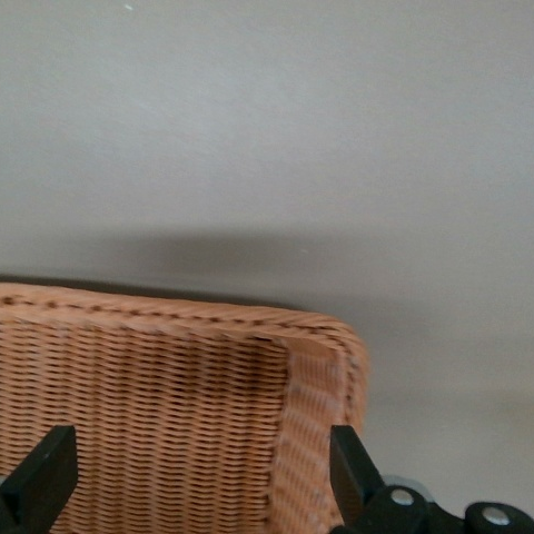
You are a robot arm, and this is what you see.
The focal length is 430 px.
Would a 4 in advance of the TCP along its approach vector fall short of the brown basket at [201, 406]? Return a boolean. True
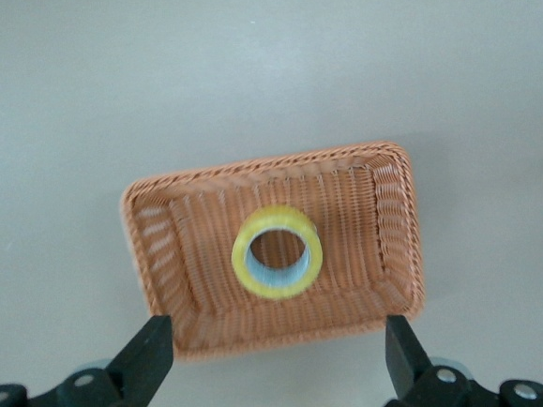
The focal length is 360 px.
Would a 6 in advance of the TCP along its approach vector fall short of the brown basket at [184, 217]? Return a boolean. True
